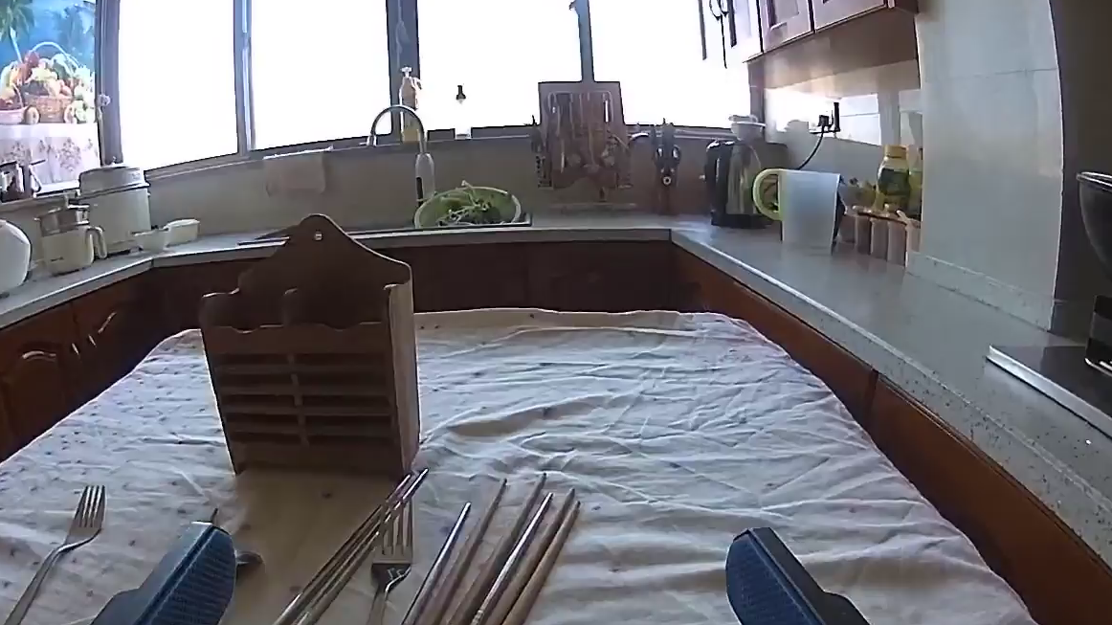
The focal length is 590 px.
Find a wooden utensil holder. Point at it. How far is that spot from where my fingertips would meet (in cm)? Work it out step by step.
Where the fingertips would meet: at (482, 519), depth ≈ 12.9 cm
Wooden utensil holder: at (313, 342), depth ≈ 38.6 cm
Ahead = object depth - fingertip depth = 38.6 - 12.9 = 25.7 cm
Right of the fingertips ≈ -11.1 cm
Down from the fingertips ≈ -4.7 cm
Distance = √(ahead² + right² + down²) = √(25.7² + (-11.1)² + (-4.7)²) = 28.4 cm
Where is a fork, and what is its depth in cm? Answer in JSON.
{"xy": [84, 527], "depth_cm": 34.1}
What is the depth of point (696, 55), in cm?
175.3
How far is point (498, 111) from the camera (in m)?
1.969
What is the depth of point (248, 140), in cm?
208.4
